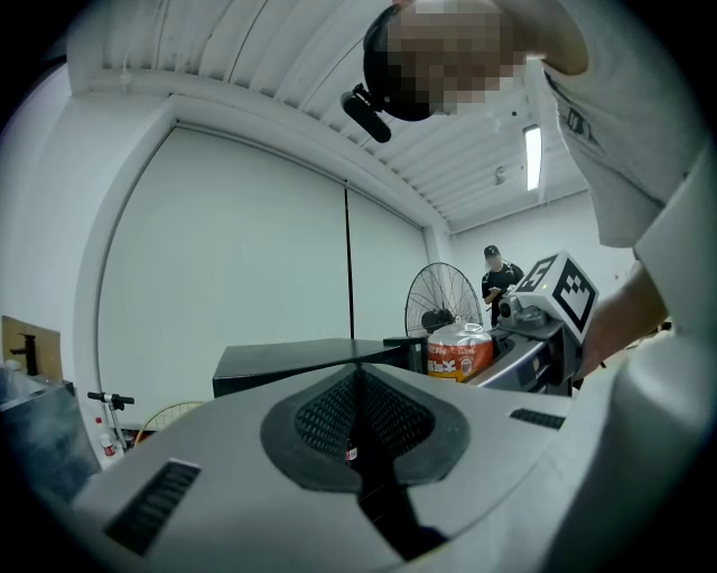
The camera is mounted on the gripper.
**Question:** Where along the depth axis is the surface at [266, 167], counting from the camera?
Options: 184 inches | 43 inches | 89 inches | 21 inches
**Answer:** 43 inches

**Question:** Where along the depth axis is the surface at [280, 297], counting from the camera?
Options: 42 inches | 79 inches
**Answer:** 42 inches

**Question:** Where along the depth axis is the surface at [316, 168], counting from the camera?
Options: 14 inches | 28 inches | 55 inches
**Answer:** 55 inches

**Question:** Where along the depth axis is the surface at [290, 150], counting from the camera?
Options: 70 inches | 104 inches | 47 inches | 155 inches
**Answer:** 47 inches

